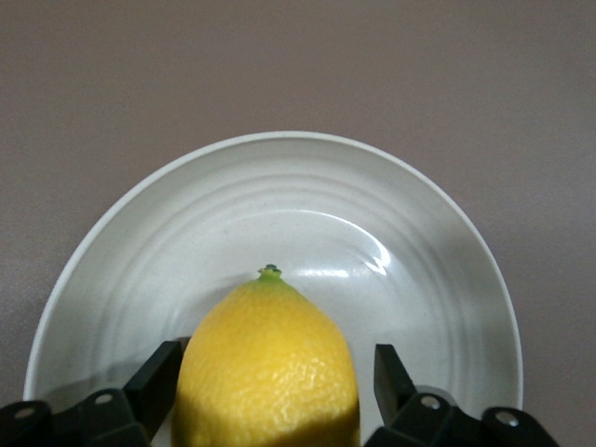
### how far is it the lemon seen at (265,373) to the cream plate seen at (279,186)
Use cm. Digits only.
8.4

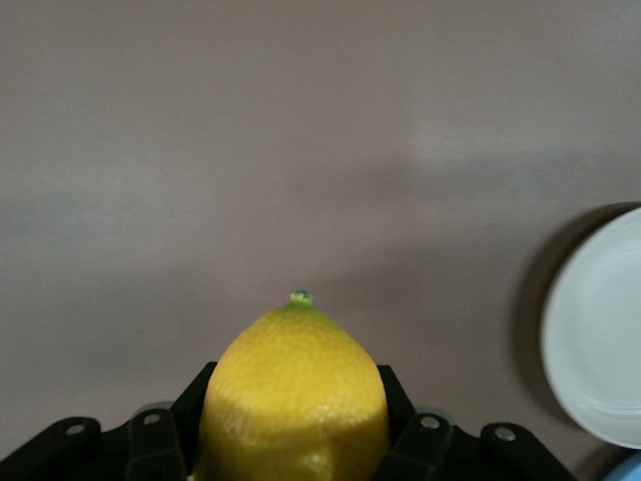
### how far is it point (616,274) to the lemon seen at (293,398)
Use cm. Digits only.
31.2

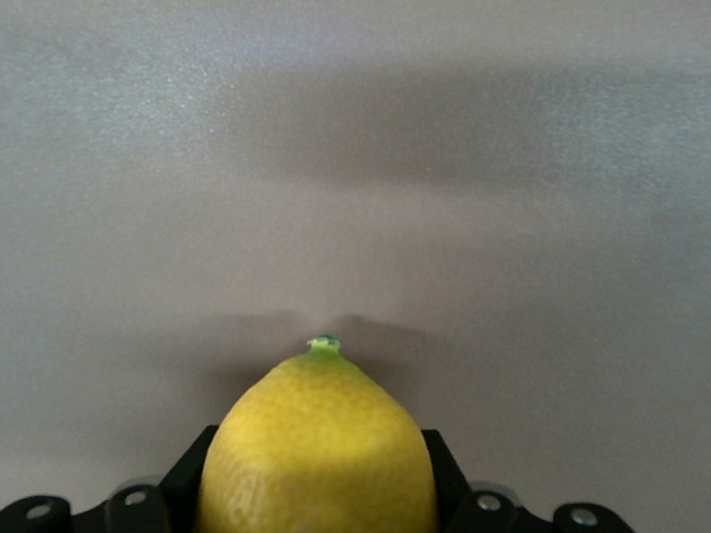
### how far is it the lemon seen at (318,468) to point (567,64)
Use cm. Digits only.
12.6

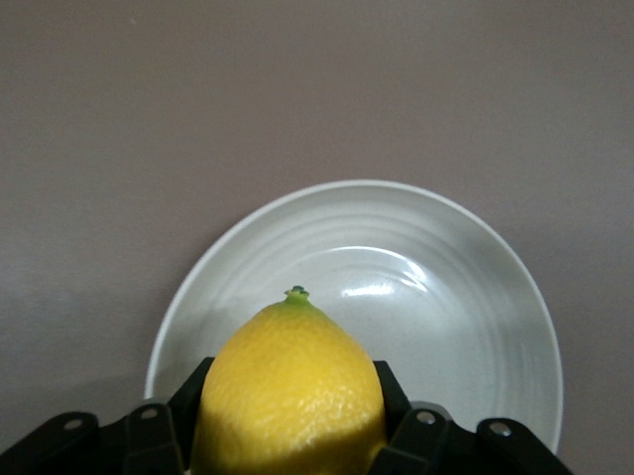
### how far is it point (352,264) to the yellow lemon seen at (286,395)
Use cm. Digits only.
9.9

